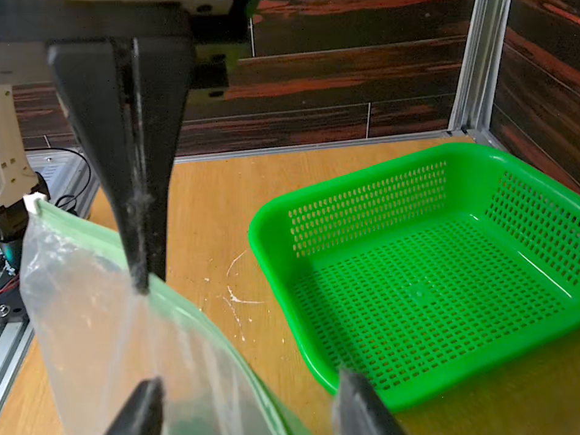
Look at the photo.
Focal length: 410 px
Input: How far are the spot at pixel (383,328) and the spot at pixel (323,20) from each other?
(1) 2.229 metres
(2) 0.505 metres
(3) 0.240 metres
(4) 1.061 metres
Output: 2
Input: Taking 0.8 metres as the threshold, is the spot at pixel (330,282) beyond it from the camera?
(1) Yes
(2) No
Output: 2
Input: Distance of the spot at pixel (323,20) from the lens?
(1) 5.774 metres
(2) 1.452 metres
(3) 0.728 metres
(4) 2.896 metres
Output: 3
